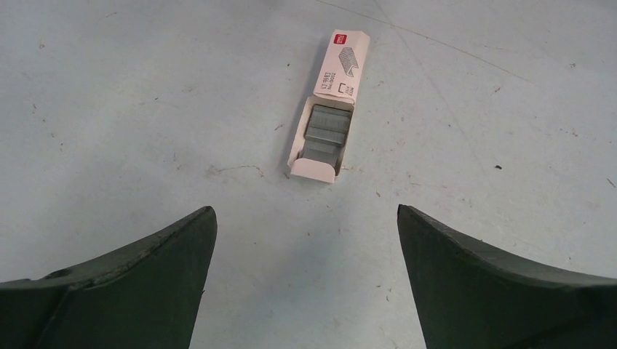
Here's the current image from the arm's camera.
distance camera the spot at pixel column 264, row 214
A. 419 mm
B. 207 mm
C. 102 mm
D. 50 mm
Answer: B
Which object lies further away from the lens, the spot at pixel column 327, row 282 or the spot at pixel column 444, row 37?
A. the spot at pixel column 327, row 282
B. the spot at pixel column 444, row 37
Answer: B
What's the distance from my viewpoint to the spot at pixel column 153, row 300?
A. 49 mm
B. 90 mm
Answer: B
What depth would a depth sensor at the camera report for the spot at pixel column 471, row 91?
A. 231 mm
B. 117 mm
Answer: A
